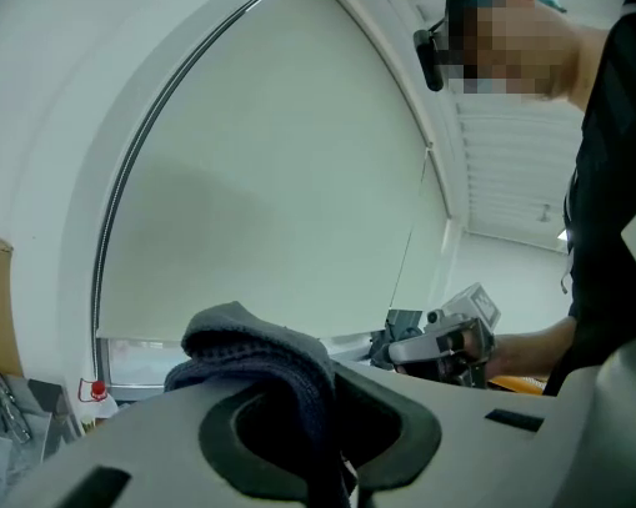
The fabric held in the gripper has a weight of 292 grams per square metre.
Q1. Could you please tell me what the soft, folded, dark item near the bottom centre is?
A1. A piece of cloth

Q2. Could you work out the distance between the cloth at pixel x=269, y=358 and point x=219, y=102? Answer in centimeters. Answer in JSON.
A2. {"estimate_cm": 69}

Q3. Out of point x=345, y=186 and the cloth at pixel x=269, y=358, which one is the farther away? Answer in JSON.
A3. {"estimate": "point x=345, y=186"}

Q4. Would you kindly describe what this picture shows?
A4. A wrist camera's view of a gripper holding a dark blue-grey cloth, with a person in dark clothing holding a grey device on the right and a large pale blind behind.

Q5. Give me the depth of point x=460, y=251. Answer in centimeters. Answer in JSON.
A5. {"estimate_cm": 322}

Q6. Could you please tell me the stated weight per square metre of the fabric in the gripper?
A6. 292 grams per square metre

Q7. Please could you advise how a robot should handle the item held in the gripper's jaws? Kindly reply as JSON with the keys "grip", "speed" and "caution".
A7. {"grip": "firm pinch on the folded fabric", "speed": "slow to moderate", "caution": "keep loose ends from snagging on nearby objects"}

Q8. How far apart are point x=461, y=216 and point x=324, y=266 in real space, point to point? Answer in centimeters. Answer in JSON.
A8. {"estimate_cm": 347}

